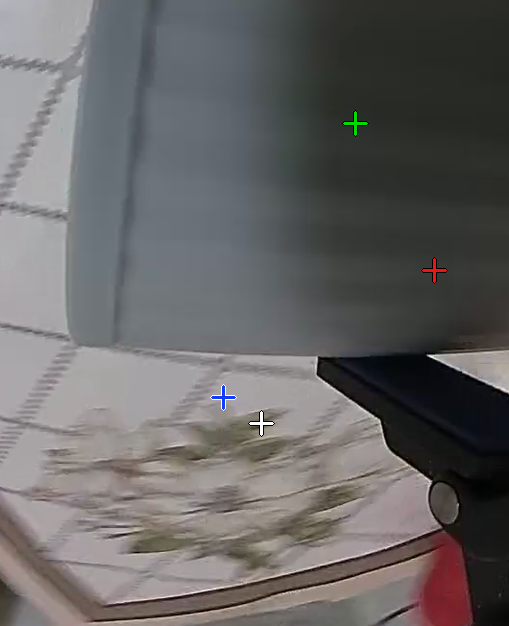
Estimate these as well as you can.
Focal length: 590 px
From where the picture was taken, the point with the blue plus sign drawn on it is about 265 mm away.
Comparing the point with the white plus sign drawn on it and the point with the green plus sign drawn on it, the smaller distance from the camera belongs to the point with the green plus sign drawn on it.
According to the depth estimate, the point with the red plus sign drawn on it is 83 mm from the camera.
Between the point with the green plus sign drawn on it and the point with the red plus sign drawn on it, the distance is 25 mm.
